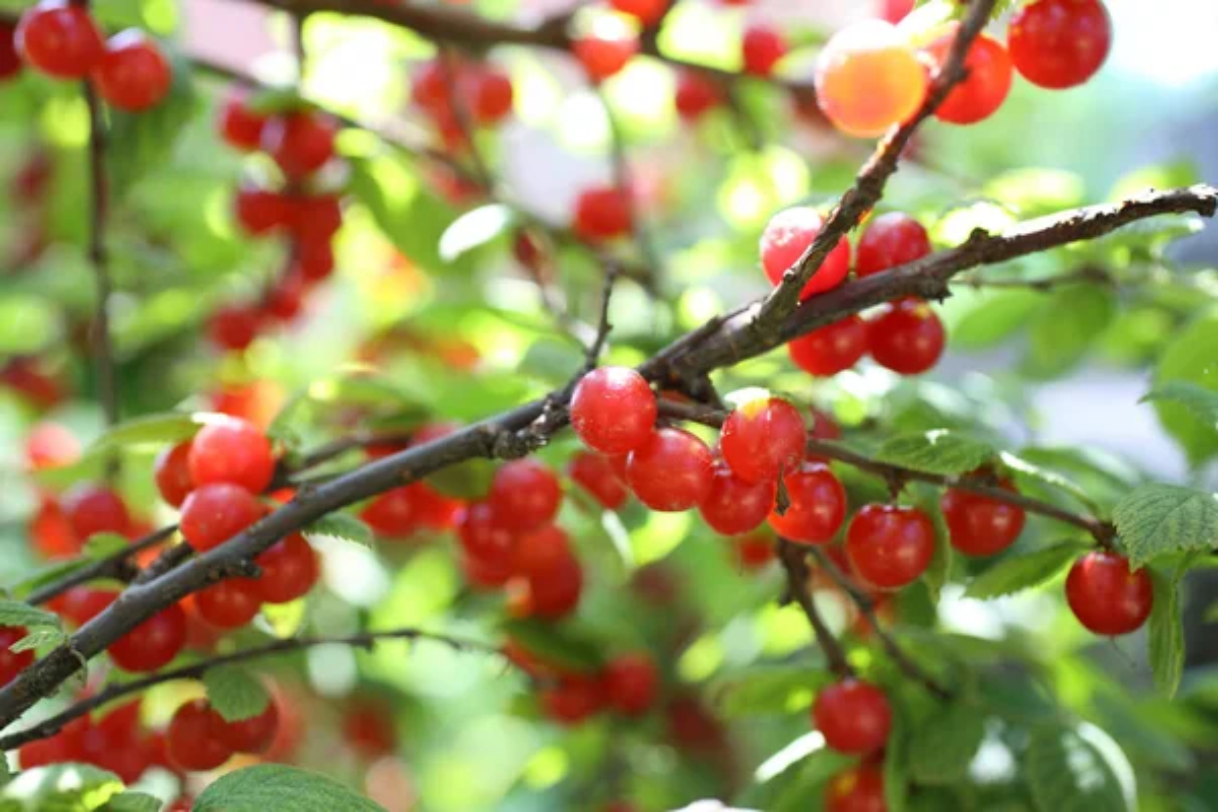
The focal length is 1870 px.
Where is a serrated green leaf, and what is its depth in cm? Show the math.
Location: (1024, 571)
Edges: (965, 593), (1085, 547)
Size in the image = √((1085 - 965)² + (593 - 547)²) = 129 px
Physical size ≈ 1.7 cm
Depth = focal length · physical size / size in the image = 1870 · 1.7 / 129 = 24.6 cm
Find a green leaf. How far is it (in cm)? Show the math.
Location: (1166, 632)
Edges: (1166, 577), (1166, 695)
Size in the image = 695 - 577 = 118 px
Physical size ≈ 1.5 cm
Depth = focal length · physical size / size in the image = 1870 · 1.5 / 118 = 23.8 cm
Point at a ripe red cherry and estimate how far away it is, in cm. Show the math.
Location: (977, 80)
Edges: (959, 23), (979, 120)
Size in the image = √((979 - 959)² + (120 - 23)²) = 99 px
Physical size ≈ 1.2 cm
Depth = focal length · physical size / size in the image = 1870 · 1.2 / 99 = 22.7 cm
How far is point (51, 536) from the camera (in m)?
0.373
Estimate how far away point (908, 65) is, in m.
0.218
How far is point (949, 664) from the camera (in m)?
0.291
